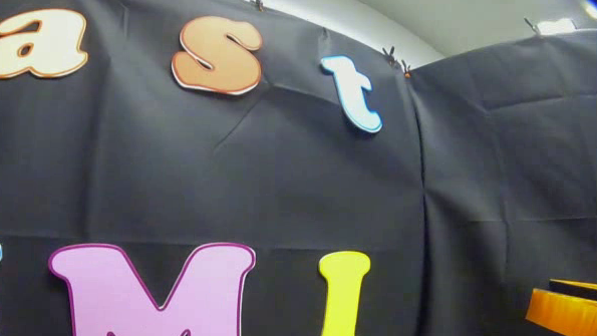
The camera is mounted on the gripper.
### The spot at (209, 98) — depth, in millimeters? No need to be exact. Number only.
673

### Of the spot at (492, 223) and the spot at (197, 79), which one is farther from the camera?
spot at (492, 223)

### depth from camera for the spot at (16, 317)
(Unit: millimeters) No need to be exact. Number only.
315

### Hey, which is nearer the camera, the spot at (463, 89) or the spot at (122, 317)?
spot at (122, 317)

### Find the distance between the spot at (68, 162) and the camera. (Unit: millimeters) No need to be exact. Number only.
452

